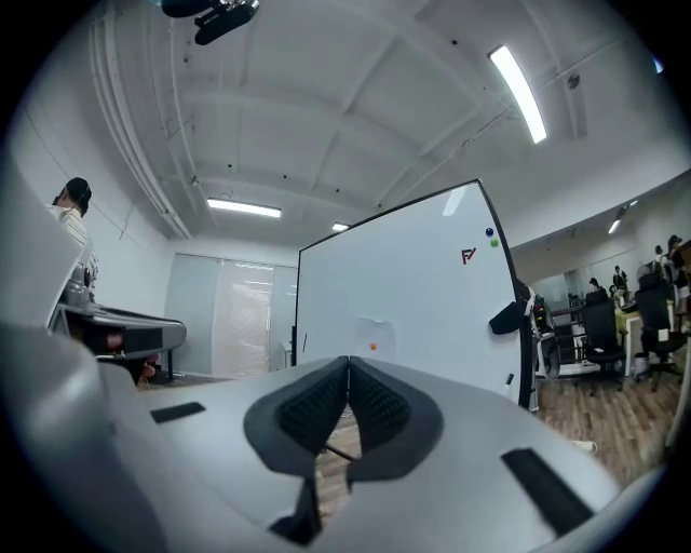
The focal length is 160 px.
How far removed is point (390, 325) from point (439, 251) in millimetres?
381

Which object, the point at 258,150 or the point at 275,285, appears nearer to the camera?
the point at 258,150

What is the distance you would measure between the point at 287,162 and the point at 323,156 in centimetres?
68.9

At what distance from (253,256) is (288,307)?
1428 millimetres

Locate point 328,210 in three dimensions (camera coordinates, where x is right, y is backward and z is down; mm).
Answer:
(-453, -3734, -1592)

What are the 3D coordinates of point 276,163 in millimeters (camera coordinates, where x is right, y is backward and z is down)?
(-1320, -2549, -2107)

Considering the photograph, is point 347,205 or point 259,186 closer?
point 259,186

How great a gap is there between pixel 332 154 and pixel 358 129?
669 millimetres

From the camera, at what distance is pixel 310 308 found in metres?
1.059

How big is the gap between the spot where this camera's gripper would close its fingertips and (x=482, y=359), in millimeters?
621

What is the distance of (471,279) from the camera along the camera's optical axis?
0.520 meters

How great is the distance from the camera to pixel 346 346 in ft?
2.671

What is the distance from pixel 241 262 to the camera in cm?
323.2

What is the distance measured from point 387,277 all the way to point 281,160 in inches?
121.58

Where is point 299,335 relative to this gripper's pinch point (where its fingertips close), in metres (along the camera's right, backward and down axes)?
(-0.329, -0.972, 0.360)

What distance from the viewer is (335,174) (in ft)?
9.667

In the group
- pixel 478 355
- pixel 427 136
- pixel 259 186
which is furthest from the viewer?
pixel 259 186

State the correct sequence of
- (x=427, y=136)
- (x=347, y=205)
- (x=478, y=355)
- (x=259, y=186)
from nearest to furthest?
(x=478, y=355)
(x=427, y=136)
(x=259, y=186)
(x=347, y=205)

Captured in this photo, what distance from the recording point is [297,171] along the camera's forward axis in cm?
278.2

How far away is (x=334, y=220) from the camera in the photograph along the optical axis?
4.182 meters

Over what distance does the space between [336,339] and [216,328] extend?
10.614ft

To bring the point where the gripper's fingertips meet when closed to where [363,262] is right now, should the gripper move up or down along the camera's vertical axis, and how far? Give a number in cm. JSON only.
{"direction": "up", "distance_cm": 12.4}

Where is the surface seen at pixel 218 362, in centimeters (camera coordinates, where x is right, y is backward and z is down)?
(-258.7, -253.8, 172.7)

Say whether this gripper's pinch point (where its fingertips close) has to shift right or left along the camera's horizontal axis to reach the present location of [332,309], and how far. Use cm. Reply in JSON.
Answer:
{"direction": "left", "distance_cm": 8.4}

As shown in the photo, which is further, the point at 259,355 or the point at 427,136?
the point at 259,355

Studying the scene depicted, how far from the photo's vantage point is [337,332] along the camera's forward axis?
0.871 meters

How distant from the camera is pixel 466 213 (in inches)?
22.20
